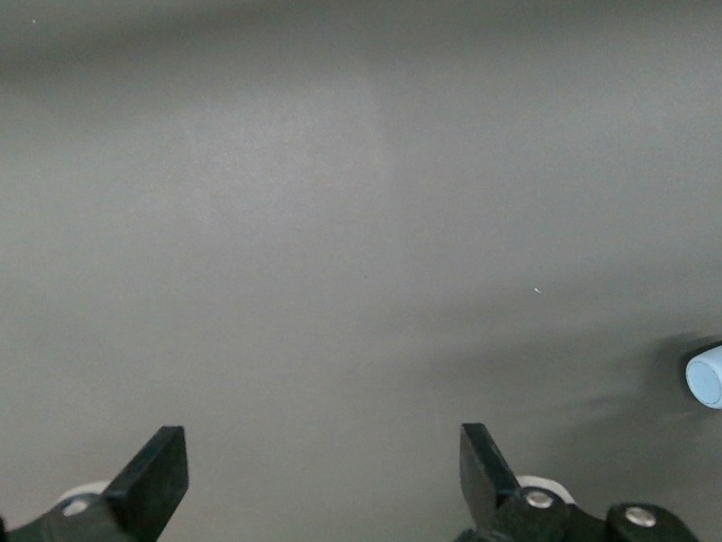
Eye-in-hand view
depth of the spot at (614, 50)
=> 19.3 in
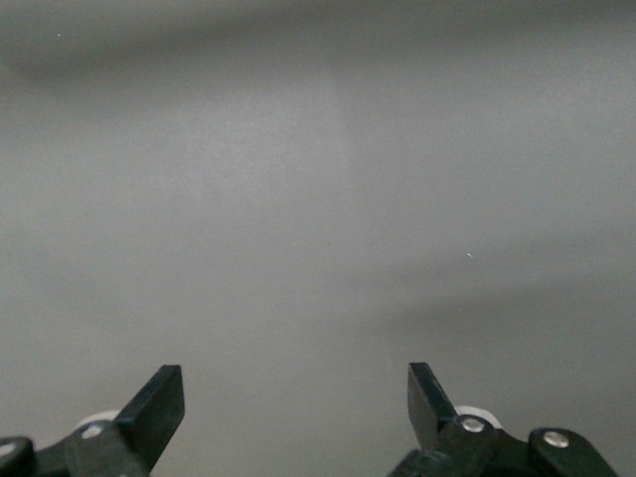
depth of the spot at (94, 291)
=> 21.8 in
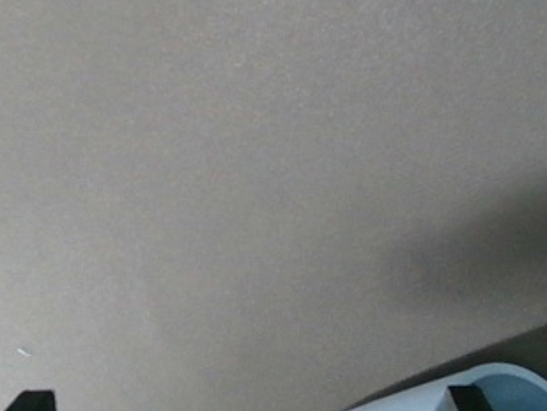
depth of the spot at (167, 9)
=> 8.3 in
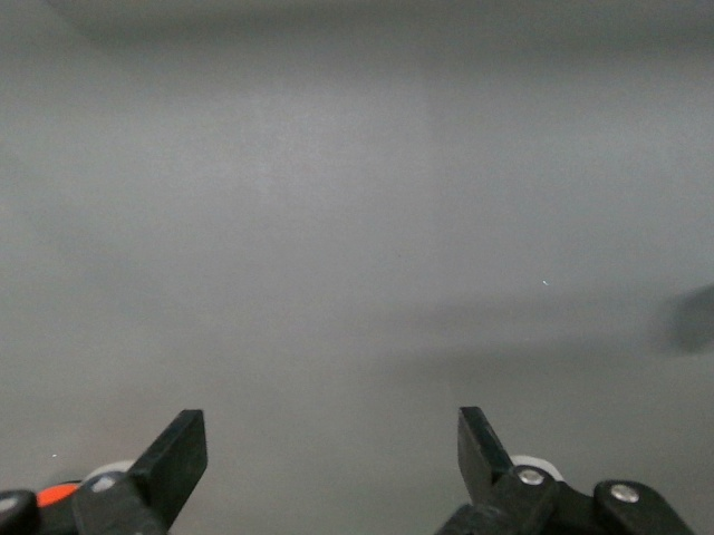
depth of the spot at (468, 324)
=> 22.4 in
